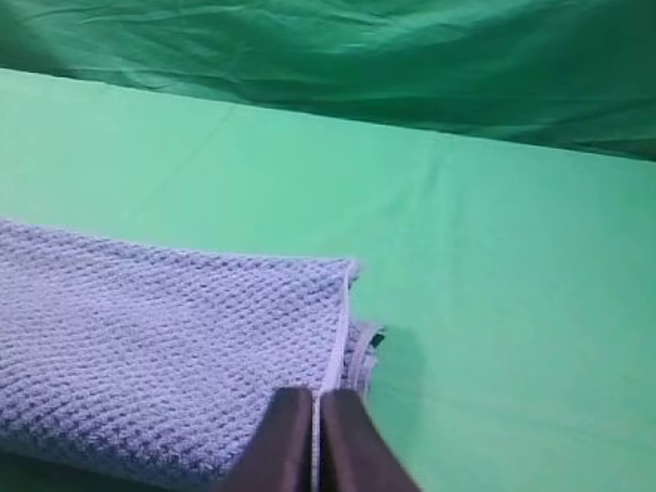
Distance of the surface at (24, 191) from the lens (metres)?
about 0.652 m
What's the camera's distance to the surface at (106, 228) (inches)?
about 23.8 in
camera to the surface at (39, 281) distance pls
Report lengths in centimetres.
about 50.4 cm
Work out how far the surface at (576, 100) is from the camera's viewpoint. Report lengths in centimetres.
about 71.3 cm
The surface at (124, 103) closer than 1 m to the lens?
yep
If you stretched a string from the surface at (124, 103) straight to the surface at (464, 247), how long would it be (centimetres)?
about 42.4 cm
